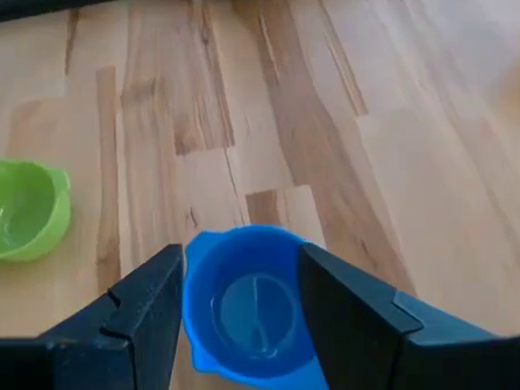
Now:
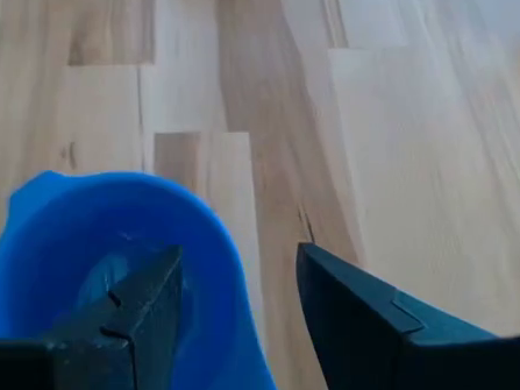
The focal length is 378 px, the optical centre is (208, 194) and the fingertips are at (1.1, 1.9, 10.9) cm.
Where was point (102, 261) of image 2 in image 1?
[227, 292]
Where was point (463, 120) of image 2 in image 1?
[462, 156]
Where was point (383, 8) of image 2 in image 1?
[388, 80]
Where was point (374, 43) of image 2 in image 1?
[386, 108]
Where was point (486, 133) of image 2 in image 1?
[481, 163]
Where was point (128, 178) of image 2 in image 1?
[250, 229]
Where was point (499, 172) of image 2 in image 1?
[496, 192]
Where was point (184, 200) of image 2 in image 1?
[290, 240]
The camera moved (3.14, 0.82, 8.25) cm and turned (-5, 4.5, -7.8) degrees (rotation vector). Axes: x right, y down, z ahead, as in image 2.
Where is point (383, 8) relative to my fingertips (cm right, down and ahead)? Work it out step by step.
Same point in image 1: (388, 80)
Lens distortion: small
Corrected for the turn = (388, 80) rotated by (5, -4.5, 7.8) degrees = (373, 71)
Parallax in y = 71 − 8 = 63 px
Pixels from centre = 71 − 194 = -123 px
Depth = (focal length × move down − pixels from centre × move ahead) ÷ parallax = (378 × 0.82 − (-123) × 8.25) ÷ 63 = (309.96 − (-1014.75)) ÷ 63 = 1324.71 ÷ 63 = 21.0 cm
Right of the camera = (x − centre x) × depth ÷ focal length = (383 − 208) × 21.0 ÷ 378 = 9.7 cm
Down from the camera = (y − centre y) × depth ÷ focal length = (8 − 194) × 21.0 ÷ 378 = -10.3 cm
Offset = (right, down, depth) − fingertips = (9.7, -10.3, 21.0) − (1.1, 1.9, 10.9) = (8.6, -12.2, 10.1) cm
Between the fingers? no
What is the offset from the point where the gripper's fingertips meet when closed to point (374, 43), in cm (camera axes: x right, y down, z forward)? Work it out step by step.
Same point in image 1: (386, 108)
Lens distortion: small
Corrected for the turn = (386, 108) rotated by (5, -4.5, 7.8) degrees = (366, 99)
Parallax in y = 99 − 43 = 56 px
Pixels from centre = 99 − 194 = -95 px
Depth = (focal length × move down − pixels from centre × move ahead) ÷ parallax = (378 × 0.82 − (-95) × 8.25) ÷ 56 = (309.96 − (-783.75)) ÷ 56 = 1093.71 ÷ 56 = 19.5 cm
Right of the camera = (x − centre x) × depth ÷ focal length = (374 − 208) × 19.5 ÷ 378 = 8.6 cm
Down from the camera = (y − centre y) × depth ÷ focal length = (43 − 194) × 19.5 ÷ 378 = -7.8 cm
Offset = (right, down, depth) − fingertips = (8.6, -7.8, 19.5) − (1.1, 1.9, 10.9) = (7.5, -9.7, 8.6) cm
Between the fingers? no
